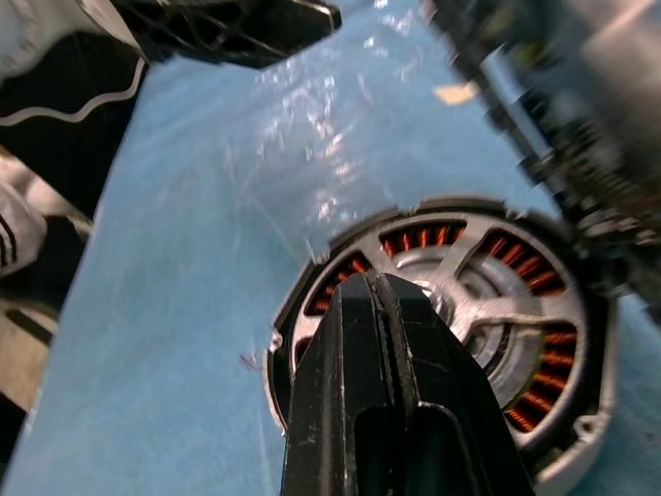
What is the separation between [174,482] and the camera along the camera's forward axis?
14.3 centimetres

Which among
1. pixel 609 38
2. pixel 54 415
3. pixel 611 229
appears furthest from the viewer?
pixel 54 415

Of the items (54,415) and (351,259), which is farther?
(54,415)

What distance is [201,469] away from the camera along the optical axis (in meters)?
0.141

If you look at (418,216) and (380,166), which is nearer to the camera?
(418,216)

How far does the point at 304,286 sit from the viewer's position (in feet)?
0.409

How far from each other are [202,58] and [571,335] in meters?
0.123

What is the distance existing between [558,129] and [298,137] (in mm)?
216

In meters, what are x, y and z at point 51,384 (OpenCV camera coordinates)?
(-0.144, 0.070, 0.209)

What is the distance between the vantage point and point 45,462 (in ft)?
0.572

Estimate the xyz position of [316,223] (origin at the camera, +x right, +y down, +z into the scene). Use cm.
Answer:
(-0.5, -1.4, 20.7)

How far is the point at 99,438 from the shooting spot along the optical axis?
170 mm

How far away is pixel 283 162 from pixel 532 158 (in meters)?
0.190

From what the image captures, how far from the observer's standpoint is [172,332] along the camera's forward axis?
0.641 ft

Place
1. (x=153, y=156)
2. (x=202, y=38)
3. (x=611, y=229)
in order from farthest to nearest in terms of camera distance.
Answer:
(x=153, y=156) → (x=202, y=38) → (x=611, y=229)

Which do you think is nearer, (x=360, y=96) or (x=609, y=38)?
(x=609, y=38)

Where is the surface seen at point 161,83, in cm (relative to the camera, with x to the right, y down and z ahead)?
(-22.3, -22.6, 54.2)

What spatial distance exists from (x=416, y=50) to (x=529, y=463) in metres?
0.287

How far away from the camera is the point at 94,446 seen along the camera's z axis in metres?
0.168

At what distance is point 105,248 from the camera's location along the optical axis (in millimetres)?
285

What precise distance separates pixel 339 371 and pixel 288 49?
84 mm

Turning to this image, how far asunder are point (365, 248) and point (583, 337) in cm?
6.3

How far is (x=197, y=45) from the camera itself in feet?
0.379
